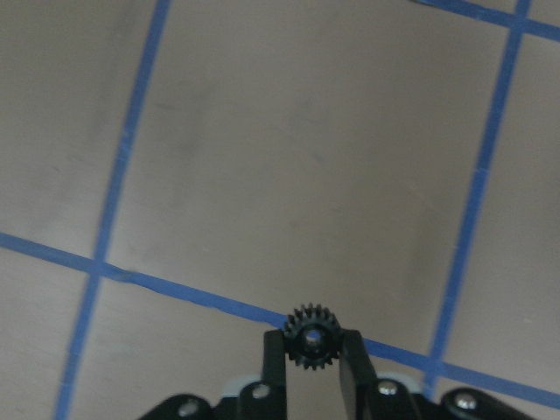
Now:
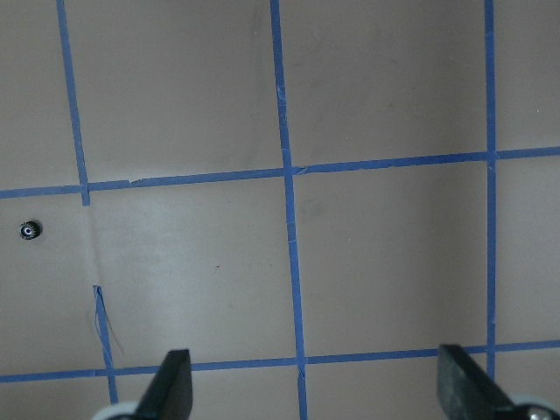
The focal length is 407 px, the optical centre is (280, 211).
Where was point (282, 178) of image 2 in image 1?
[84, 275]
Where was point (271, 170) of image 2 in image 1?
[71, 255]
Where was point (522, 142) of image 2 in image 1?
[487, 361]
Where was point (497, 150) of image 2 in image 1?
[445, 359]
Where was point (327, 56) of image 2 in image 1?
[219, 112]
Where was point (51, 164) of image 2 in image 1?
out of view
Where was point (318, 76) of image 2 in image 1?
[194, 137]
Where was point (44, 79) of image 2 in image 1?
out of view
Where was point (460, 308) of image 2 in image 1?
out of view
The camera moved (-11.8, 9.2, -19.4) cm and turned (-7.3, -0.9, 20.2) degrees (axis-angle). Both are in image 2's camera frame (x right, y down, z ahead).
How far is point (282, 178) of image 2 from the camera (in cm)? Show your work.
In image 1: (84, 275)
Lens distortion: small
With the camera's turn undone = (84, 275) rotated by (7.3, 0.9, -20.2) degrees = (120, 284)
Shift in x = 120 - 282 = -162 px
Pixels from centre = 120 - 280 = -160 px
Depth = (focal length * move right - pixels from centre * move ahead) / shift = (407 * (-11.8) - (-160) * (-19.4)) / (-162) = (-4802.6 - 3104) / (-162) = -7906.6 / (-162) = 48.8 cm
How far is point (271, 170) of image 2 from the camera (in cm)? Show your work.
In image 1: (71, 255)
Lens distortion: small
With the camera's turn undone = (71, 255) rotated by (7.3, 0.9, -20.2) degrees = (101, 270)
Shift in x = 101 - 271 = -170 px
Pixels from centre = 101 - 280 = -179 px
Depth = (focal length * move right - pixels from centre * move ahead) / shift = (407 * (-11.8) - (-179) * (-19.4)) / (-170) = (-4802.6 - 3472.6) / (-170) = -8275.2 / (-170) = 48.7 cm
